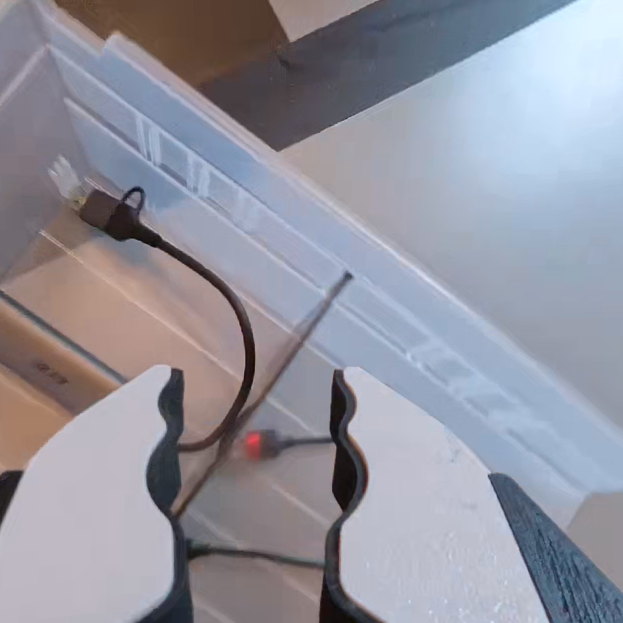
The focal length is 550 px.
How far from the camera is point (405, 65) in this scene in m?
0.330

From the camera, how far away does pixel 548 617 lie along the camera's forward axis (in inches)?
2.61

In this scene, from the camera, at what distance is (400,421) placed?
0.347 ft

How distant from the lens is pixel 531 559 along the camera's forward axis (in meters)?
0.075

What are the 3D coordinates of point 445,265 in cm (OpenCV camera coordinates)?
(7.0, -1.8, 31.3)

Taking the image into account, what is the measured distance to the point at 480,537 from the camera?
7.8 cm

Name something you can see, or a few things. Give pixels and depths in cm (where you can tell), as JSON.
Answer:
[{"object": "silver hub", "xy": [31, 352], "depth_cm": 23.3}, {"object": "black usb cable", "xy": [249, 344]}, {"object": "red-tipped plug", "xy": [260, 444], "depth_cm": 26.3}]

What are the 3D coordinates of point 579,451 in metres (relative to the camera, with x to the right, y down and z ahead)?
(0.105, 0.060, 0.222)

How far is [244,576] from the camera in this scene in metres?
0.254

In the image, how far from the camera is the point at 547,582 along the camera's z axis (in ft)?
0.235

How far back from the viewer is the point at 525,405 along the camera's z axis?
0.218 meters
